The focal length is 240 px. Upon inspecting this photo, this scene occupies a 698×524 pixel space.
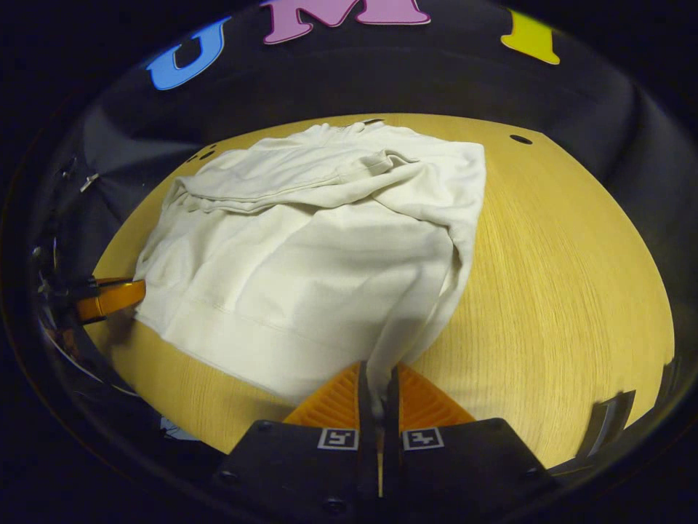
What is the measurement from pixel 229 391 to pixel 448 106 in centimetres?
31.6

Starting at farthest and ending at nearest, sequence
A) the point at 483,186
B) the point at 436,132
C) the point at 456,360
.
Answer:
the point at 436,132 → the point at 483,186 → the point at 456,360

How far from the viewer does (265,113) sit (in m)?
0.223

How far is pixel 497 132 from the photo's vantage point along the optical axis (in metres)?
0.158

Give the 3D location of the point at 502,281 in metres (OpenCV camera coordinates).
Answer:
(0.055, 0.008, 0.071)

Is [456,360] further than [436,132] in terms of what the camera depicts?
No

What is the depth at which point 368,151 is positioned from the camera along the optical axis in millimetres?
135

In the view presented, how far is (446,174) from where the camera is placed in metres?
0.107

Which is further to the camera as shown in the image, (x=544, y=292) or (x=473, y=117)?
(x=473, y=117)

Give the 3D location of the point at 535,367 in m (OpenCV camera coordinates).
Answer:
(0.058, 0.039, 0.049)

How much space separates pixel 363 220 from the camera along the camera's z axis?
0.318 ft

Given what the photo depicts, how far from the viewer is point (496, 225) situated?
0.087m

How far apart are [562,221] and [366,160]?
0.108 meters

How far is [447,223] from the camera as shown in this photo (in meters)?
0.086

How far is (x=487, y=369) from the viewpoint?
2.16 inches

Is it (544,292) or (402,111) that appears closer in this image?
(544,292)

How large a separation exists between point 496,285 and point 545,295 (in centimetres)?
2.2

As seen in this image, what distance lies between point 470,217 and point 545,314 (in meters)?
0.054

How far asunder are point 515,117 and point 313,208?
0.871ft

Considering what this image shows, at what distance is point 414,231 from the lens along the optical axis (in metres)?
0.090

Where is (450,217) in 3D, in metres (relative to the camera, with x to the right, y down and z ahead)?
(0.041, -0.021, 0.087)

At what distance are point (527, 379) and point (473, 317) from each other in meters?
0.032

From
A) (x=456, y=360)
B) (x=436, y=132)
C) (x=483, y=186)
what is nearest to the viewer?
(x=456, y=360)
